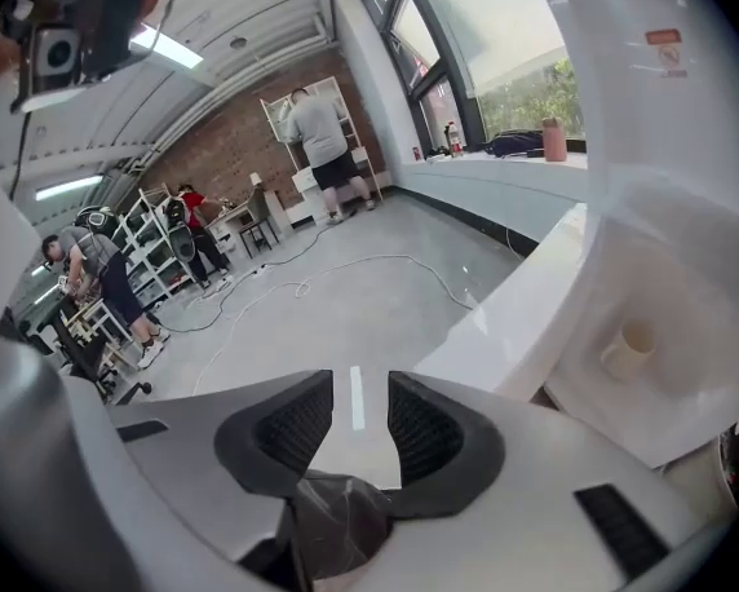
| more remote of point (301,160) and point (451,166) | Point (301,160) |
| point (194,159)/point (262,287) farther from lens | Point (194,159) |
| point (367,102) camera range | 1.95 m |
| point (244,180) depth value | 2.62 m |
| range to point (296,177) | 2.12 m |
